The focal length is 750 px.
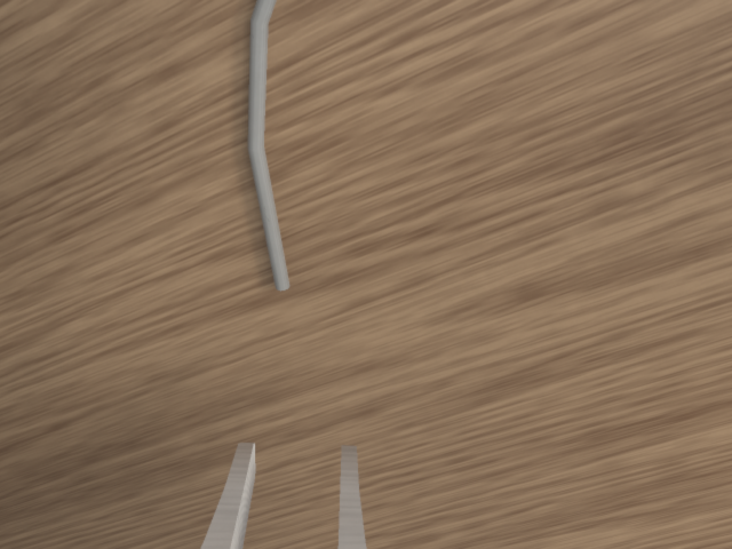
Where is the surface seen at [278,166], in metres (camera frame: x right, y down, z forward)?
(-0.025, -0.031, 0.214)

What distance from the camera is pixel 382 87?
19.8 cm

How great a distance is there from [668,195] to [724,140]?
0.066ft

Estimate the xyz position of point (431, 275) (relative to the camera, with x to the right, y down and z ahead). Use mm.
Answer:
(20, 0, 233)

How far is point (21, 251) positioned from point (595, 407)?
0.198 metres

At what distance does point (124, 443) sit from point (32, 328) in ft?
0.197

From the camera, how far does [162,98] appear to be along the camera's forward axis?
20.3 centimetres

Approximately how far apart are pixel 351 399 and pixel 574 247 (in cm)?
9.5

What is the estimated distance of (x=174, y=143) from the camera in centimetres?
21.1

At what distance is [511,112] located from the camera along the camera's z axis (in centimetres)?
20.1

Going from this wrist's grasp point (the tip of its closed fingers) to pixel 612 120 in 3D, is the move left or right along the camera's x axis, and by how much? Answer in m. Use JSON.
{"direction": "right", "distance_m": 0.081}

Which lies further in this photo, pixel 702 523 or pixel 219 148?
pixel 702 523

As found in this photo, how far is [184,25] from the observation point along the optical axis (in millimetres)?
191

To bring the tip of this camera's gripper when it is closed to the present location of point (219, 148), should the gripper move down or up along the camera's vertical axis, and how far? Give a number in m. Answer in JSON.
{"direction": "up", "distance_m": 0.077}

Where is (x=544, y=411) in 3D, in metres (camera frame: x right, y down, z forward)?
(0.063, 0.048, 0.266)

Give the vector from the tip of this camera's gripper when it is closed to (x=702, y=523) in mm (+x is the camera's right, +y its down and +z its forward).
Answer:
(148, 57, 129)

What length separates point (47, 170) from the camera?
21.8 centimetres

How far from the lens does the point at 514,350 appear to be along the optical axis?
0.250m

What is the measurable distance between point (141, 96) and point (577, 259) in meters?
0.134

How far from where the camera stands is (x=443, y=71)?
19.5 cm

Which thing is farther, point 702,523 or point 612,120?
point 702,523

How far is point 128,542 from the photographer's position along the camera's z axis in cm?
32.5

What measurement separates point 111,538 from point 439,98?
9.48 inches
